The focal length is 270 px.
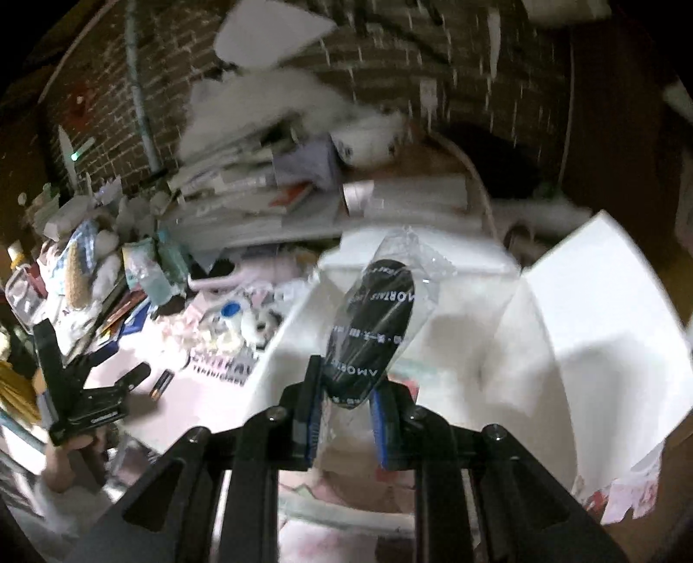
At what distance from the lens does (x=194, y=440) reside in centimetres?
6.2

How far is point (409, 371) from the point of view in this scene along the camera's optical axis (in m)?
0.255

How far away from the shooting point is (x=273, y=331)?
310mm

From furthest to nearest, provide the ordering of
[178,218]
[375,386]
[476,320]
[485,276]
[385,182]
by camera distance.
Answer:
[178,218] > [385,182] > [476,320] > [485,276] > [375,386]

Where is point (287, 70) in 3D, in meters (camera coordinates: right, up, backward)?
(-0.116, 0.437, -0.375)

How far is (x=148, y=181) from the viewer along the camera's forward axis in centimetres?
51.2

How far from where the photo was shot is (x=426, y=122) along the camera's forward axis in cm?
48.3

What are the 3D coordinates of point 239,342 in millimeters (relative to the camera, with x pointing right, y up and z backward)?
(-133, -61, -308)

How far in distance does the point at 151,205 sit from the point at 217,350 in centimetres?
47.1

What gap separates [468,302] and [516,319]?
0.039 meters

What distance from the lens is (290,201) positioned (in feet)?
1.193

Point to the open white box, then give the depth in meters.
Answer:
[563,329], 0.107 meters

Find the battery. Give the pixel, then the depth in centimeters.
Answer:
[161, 385], 27.2 centimeters

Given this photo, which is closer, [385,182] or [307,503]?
[307,503]

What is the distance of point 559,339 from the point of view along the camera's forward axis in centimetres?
10.8

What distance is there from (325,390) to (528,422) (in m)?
0.134

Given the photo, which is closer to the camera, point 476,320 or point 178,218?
point 476,320

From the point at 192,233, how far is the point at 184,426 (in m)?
0.319

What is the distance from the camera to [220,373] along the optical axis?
0.289 m
